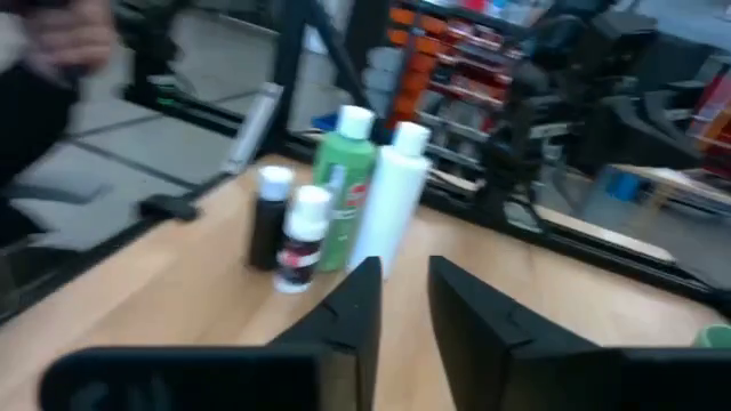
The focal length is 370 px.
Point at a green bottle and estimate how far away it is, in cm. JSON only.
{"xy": [346, 152], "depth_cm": 31.8}
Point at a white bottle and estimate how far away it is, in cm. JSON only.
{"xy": [402, 163], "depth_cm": 32.7}
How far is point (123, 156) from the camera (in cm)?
203.4
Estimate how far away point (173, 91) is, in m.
0.637
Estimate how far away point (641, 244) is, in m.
0.663
